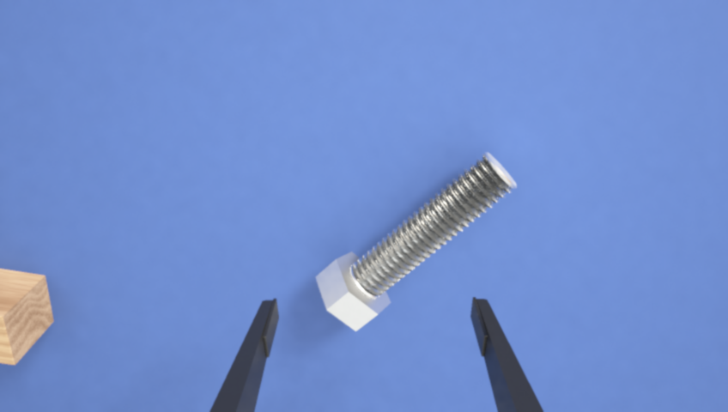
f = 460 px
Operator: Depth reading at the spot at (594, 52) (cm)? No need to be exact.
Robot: 18cm
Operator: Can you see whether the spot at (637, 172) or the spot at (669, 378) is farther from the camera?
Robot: the spot at (669, 378)
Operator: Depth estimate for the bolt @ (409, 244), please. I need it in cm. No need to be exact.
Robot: 20cm
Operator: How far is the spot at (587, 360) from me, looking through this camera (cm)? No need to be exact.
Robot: 26cm
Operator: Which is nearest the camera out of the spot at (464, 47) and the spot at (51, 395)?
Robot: the spot at (464, 47)
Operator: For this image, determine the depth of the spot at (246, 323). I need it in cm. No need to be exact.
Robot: 25cm
